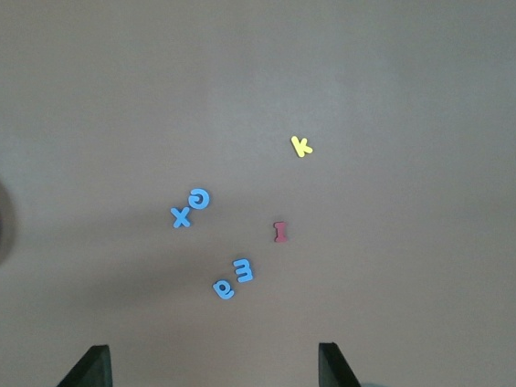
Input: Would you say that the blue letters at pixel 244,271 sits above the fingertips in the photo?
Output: Yes.
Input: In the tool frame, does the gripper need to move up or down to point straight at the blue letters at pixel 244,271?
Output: Down.
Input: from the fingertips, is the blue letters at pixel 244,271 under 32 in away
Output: Yes.
